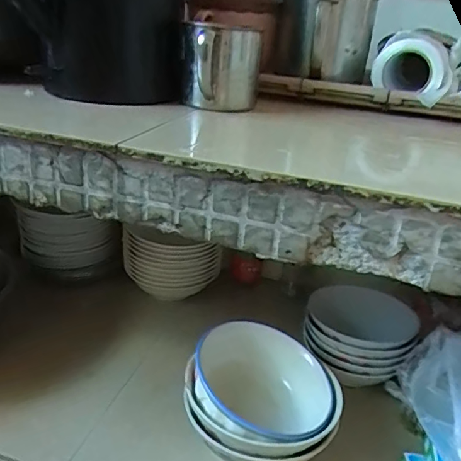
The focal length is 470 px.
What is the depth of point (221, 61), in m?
0.46
